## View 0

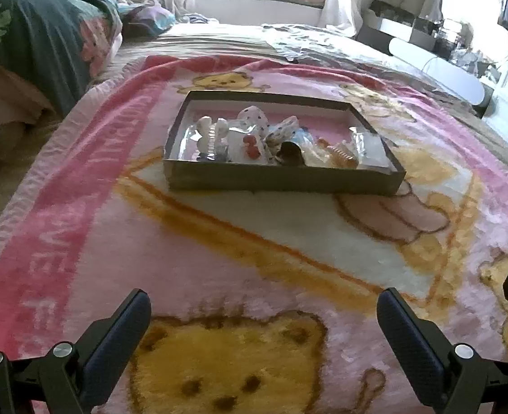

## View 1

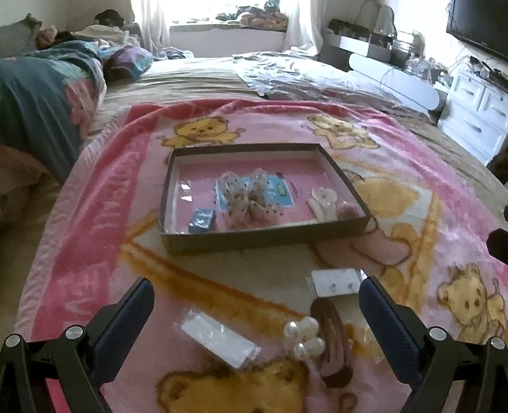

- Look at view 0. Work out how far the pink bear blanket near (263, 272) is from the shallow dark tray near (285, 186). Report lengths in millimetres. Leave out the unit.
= 118
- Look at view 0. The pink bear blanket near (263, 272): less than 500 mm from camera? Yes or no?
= Yes.
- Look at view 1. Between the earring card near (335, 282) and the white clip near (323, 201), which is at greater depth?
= white clip
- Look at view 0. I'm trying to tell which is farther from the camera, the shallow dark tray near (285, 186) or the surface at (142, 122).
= surface at (142, 122)
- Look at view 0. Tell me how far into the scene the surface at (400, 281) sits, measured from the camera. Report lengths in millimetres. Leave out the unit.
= 239
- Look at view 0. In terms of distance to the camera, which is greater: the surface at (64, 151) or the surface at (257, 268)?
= surface at (64, 151)
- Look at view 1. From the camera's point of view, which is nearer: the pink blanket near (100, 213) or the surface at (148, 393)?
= surface at (148, 393)
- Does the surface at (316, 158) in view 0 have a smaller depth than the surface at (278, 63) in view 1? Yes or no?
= Yes.
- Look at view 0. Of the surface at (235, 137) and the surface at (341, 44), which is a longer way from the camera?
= surface at (341, 44)
